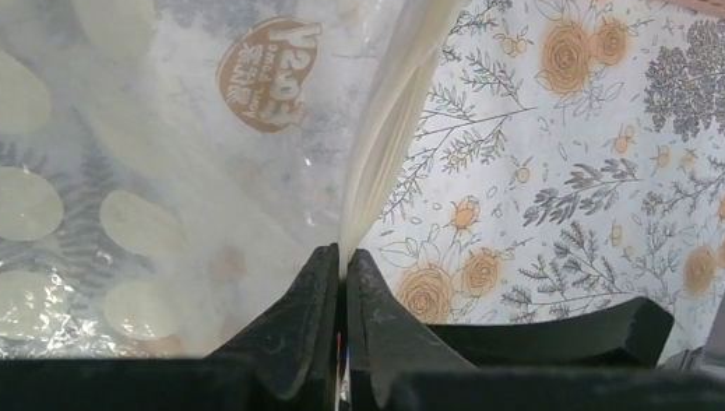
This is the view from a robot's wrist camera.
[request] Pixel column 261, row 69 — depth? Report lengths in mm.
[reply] 274mm.
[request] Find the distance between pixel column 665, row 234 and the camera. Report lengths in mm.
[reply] 441mm.
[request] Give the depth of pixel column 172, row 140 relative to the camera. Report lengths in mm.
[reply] 259mm.
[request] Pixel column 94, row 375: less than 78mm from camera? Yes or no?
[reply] Yes.
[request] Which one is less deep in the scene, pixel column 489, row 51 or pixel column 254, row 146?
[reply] Pixel column 254, row 146.
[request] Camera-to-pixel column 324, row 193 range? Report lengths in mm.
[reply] 299mm.
